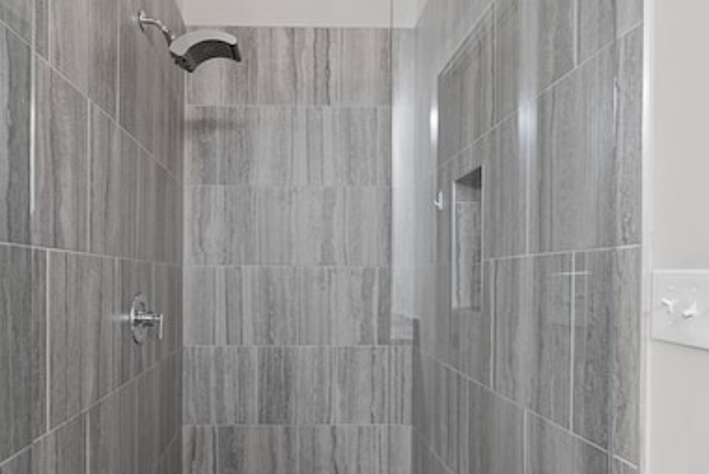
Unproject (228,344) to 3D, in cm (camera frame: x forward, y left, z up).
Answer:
(199, 37, -31)

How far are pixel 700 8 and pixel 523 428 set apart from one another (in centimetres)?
75

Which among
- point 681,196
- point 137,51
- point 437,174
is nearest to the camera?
point 681,196

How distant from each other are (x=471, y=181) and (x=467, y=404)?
450 mm

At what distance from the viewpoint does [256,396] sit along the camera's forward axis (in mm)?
1985

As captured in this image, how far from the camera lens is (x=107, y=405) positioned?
1.47 metres

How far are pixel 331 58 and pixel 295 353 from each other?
868mm

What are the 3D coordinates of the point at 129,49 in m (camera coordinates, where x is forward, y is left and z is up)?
(1.70, 0.56, 0.46)

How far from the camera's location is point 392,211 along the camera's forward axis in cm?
160

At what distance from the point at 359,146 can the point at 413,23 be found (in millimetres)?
476

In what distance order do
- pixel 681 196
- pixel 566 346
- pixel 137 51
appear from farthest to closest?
pixel 137 51 → pixel 566 346 → pixel 681 196

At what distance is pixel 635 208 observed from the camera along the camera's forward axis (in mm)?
1077

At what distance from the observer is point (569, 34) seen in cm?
125

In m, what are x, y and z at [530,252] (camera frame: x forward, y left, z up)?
(1.32, -0.32, -0.03)

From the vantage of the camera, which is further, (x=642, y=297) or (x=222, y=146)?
(x=222, y=146)

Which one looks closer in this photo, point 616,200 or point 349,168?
point 616,200

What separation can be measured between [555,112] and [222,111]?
3.48 ft

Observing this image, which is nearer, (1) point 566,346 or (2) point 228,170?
(1) point 566,346

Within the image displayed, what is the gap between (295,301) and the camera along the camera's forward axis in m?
2.05

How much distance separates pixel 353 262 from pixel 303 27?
747 mm

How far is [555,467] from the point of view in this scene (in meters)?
1.23

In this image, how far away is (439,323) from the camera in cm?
143

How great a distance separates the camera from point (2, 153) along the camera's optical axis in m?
1.03
